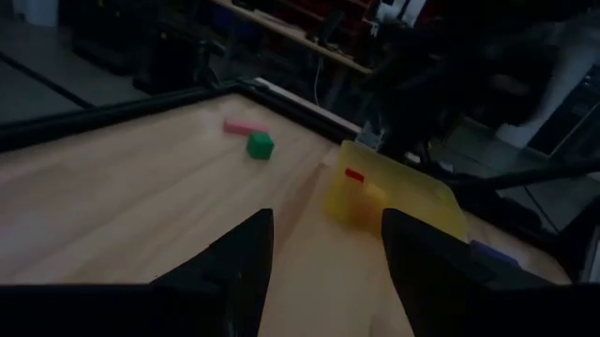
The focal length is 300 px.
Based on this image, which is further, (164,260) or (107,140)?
(107,140)

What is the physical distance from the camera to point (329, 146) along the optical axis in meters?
0.607

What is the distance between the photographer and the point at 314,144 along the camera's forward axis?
1.938 ft

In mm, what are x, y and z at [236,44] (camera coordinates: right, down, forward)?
(-739, -1431, 3406)

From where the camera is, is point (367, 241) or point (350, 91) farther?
point (350, 91)

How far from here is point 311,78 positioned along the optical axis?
10.639 ft

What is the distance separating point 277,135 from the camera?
56.4 centimetres

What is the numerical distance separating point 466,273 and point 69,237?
0.293 m

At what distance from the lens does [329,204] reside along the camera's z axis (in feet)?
1.335

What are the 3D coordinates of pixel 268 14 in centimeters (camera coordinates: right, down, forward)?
(-34.1, -158.7, 305.1)

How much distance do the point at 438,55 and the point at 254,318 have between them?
30.3 centimetres

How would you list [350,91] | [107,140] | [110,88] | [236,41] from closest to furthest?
[107,140] < [110,88] < [350,91] < [236,41]

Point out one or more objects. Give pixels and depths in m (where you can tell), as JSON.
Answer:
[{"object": "pink bar", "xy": [243, 126], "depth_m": 0.510}, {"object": "translucent yellow bin", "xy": [394, 198]}]

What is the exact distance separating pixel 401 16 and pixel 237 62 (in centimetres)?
196.1

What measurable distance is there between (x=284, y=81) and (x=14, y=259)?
3328 millimetres

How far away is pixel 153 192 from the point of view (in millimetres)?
324

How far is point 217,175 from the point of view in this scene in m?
0.392

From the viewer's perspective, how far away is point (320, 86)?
313.6 centimetres
